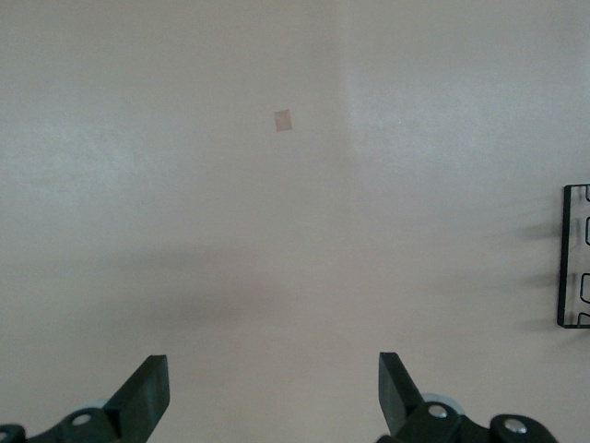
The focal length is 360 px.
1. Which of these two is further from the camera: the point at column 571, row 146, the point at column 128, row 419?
the point at column 571, row 146
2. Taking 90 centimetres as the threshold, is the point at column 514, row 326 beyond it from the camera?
no
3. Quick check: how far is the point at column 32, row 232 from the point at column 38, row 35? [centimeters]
approximately 29.7 centimetres
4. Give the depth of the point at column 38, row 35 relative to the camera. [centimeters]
approximately 52.9 centimetres
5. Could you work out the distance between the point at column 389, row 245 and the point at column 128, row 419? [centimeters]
approximately 48.5 centimetres
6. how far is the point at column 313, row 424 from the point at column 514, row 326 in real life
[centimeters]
approximately 36.4 centimetres
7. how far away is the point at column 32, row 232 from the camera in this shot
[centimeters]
approximately 56.3 centimetres
